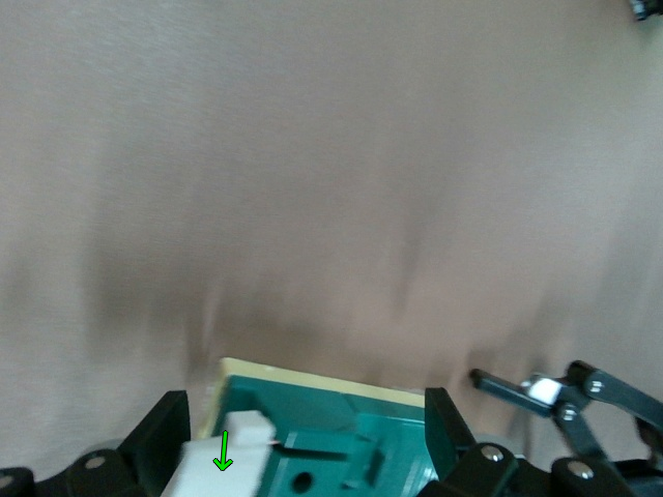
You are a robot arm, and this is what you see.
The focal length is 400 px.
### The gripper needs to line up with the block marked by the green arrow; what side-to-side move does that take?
2.4cm to the left, approximately.

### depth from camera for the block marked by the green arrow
It's about 12.3cm away.

